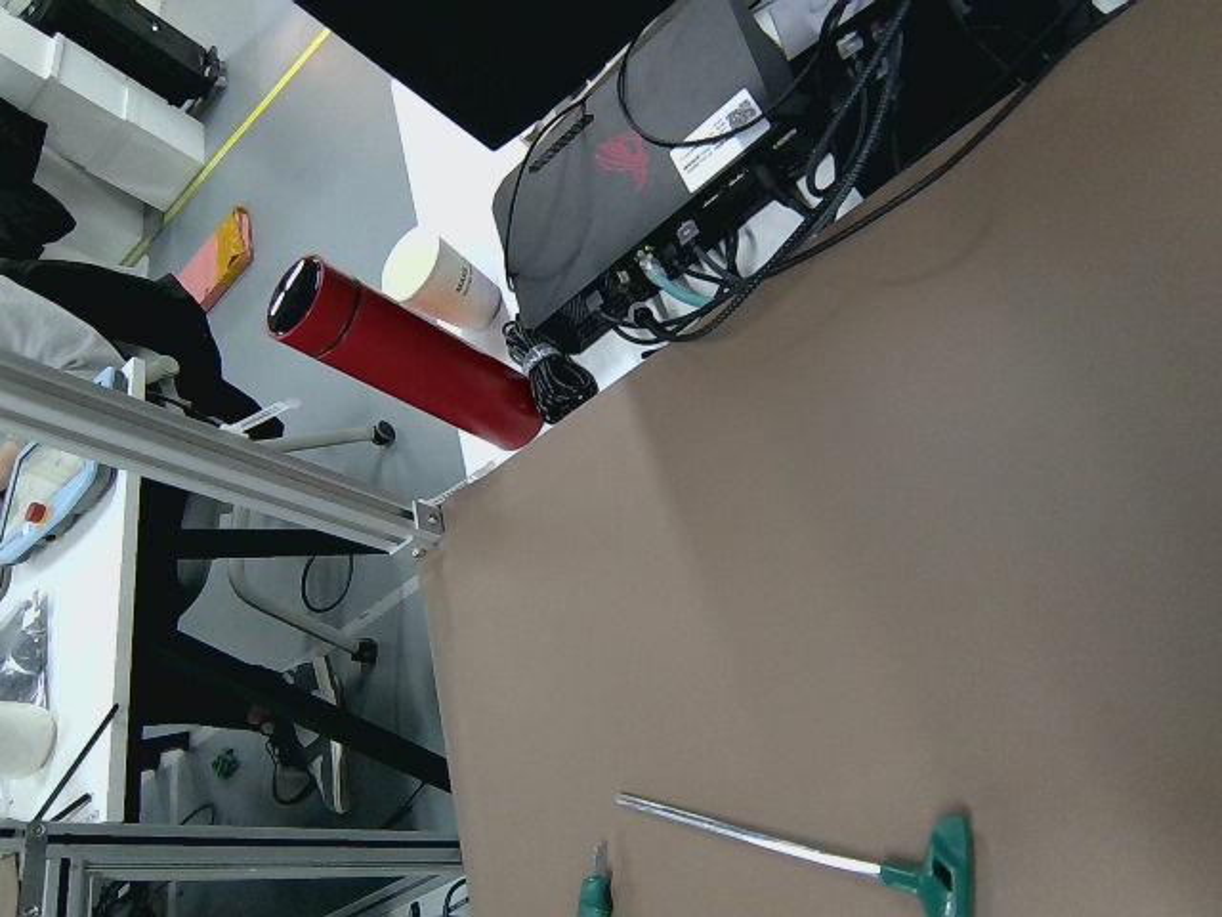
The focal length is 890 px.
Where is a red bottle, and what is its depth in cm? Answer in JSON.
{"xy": [325, 314], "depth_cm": 59.5}
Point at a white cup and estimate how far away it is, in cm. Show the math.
Location: (430, 277)
Endpoints: (390, 254), (499, 309)
Size in pixels = √((499 - 390)² + (309 - 254)²) = 122 px
True size ≈ 10.9 cm
Depth = focal length · true size / size in pixels = 890 · 10.9 / 122 = 79.5 cm
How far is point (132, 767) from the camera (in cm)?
106.4
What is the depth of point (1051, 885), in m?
0.359
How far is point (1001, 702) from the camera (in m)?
0.394
